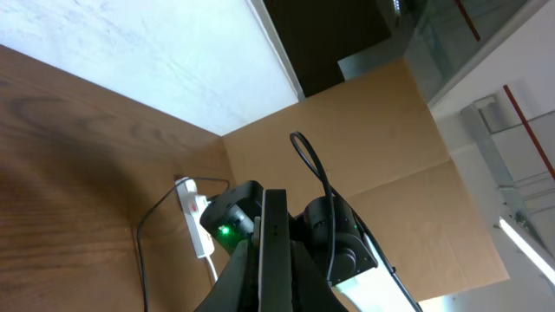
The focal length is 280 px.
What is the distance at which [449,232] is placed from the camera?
36.38 inches

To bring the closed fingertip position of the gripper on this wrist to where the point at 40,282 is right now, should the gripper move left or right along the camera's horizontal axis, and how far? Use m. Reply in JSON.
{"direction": "left", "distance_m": 0.303}

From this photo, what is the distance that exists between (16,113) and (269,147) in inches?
31.16

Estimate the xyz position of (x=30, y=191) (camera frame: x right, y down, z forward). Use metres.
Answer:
(-0.343, 0.048, 0.384)

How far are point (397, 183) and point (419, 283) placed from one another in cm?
33.8

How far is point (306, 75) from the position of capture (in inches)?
42.16

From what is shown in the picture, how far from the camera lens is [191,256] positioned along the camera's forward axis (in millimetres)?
684

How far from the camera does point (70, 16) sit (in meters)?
0.422

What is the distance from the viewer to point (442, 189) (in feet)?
3.100

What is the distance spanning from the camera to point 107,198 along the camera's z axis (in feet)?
1.653

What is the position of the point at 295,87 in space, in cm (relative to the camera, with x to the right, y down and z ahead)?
(5.3, -24.1, 98.1)

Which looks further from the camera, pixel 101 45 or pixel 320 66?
pixel 320 66

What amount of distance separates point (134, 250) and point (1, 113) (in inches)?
11.52

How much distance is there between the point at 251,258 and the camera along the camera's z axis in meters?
0.080

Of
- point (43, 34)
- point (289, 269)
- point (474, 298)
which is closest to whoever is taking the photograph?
point (289, 269)

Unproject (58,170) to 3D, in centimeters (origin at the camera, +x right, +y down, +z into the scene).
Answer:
(-34.5, 2.2, 43.4)

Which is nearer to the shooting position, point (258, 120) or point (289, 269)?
point (289, 269)

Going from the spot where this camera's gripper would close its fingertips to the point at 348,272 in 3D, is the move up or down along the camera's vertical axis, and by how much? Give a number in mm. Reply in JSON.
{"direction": "down", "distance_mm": 70}

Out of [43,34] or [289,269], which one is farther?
[43,34]

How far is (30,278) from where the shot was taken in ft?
1.132

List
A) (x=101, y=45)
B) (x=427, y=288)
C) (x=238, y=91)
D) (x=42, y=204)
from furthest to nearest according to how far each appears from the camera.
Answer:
(x=427, y=288)
(x=238, y=91)
(x=101, y=45)
(x=42, y=204)

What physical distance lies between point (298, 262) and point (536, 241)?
141.80 inches

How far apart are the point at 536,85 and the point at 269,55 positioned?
10.654 feet

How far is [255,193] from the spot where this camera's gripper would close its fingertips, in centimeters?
17.8

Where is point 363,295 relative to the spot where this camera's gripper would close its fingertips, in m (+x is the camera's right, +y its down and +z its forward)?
(0.088, 0.110, 0.194)

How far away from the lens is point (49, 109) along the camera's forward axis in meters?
0.460

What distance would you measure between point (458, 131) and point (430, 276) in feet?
9.421
